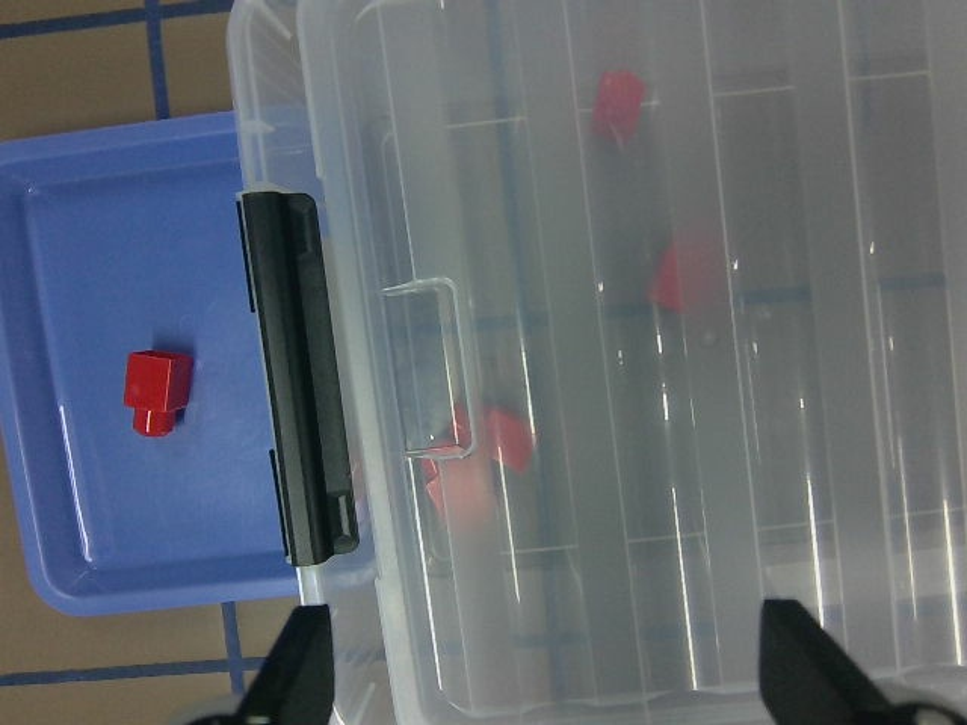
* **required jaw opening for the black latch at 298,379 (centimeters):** 3.2
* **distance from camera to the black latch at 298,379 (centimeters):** 32.5
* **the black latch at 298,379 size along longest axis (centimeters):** 17.3
